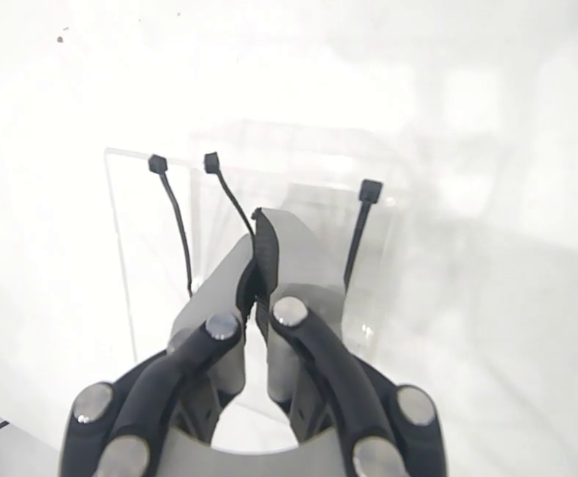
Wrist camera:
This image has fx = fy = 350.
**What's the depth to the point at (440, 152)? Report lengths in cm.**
I'd estimate 11.0 centimetres.

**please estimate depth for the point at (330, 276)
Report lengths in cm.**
Estimated at 8.4 centimetres.

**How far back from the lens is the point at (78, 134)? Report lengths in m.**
I'd estimate 0.150 metres.

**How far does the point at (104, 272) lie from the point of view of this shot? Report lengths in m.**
0.185 metres or so.

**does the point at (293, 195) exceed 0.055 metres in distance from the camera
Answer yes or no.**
yes

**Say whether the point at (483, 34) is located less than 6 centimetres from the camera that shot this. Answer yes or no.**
no

